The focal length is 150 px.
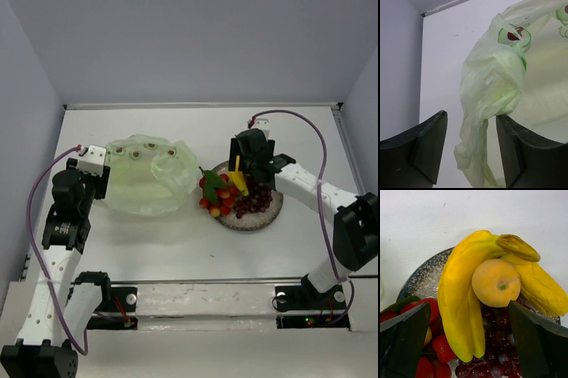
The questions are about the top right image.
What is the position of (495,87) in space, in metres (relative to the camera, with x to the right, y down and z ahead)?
(0.019, -0.005, 0.133)

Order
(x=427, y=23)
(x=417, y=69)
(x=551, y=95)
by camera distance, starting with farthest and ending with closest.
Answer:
1. (x=427, y=23)
2. (x=417, y=69)
3. (x=551, y=95)

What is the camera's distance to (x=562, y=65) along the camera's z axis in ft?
1.121

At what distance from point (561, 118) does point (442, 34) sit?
433 millimetres

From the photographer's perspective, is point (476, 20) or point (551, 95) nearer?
point (551, 95)

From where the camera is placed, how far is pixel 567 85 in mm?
324

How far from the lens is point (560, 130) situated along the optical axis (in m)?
0.301

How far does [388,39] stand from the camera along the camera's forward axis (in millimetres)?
433

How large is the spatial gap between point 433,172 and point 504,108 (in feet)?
0.241

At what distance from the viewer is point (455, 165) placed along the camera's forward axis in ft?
1.151

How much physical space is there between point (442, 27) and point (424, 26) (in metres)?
0.084

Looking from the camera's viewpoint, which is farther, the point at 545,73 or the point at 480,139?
the point at 545,73

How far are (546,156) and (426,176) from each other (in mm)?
77

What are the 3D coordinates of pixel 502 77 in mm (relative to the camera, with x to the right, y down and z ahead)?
(24, -14, 131)

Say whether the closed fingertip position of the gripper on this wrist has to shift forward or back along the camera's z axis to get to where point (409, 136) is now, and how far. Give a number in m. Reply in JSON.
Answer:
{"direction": "back", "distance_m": 0.063}

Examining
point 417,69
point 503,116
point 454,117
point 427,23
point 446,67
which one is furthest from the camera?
point 427,23

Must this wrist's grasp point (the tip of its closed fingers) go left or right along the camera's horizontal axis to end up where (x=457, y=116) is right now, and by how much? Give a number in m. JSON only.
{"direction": "left", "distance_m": 0.039}

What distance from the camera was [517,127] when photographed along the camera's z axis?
9.8 cm

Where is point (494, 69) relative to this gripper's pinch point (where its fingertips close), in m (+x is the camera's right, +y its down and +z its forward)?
(0.021, -0.040, -0.015)

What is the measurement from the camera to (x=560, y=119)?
0.307 m

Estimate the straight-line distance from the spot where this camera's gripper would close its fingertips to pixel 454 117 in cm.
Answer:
25.4

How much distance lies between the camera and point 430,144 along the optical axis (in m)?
0.100

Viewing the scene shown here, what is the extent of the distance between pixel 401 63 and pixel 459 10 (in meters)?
0.266

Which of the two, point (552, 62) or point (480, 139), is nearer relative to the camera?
point (480, 139)

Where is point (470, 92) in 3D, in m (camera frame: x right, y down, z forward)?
(-0.003, -0.001, 0.146)

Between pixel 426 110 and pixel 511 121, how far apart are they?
1.183 feet

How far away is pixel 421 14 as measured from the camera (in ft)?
2.017
